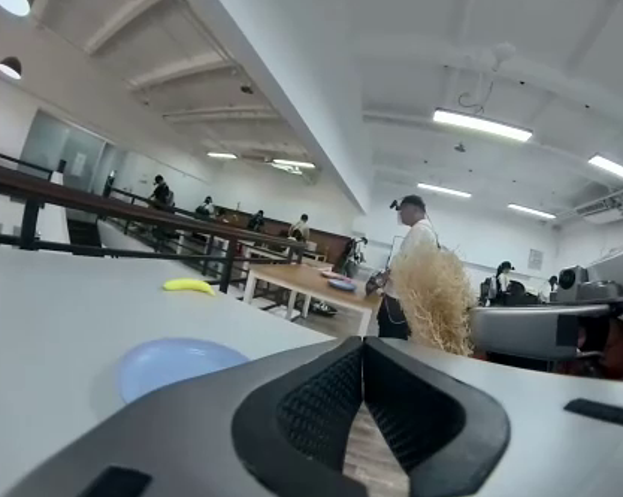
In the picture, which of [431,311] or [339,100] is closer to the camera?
[431,311]

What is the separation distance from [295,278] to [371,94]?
3.274 metres

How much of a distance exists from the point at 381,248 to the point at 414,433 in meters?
5.982

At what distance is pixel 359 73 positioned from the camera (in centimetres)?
278.8

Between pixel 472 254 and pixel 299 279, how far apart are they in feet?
16.795

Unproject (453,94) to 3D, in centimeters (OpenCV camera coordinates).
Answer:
(202.6, -230.7, 246.4)

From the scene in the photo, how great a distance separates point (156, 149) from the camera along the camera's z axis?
5.370 m

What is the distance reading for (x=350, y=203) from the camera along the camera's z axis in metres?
5.840

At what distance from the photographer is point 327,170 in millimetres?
3402

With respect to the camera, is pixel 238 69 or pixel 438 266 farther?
pixel 238 69

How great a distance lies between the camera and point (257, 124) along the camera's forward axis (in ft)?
16.925

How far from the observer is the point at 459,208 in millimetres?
4914

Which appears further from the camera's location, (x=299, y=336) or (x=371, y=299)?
(x=371, y=299)

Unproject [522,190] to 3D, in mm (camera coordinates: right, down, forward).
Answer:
(5040, -1354, 3870)

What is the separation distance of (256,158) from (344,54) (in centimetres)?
426.0

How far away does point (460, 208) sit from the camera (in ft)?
16.078

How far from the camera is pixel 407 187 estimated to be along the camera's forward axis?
541.6 cm

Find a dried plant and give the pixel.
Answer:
(431, 299)
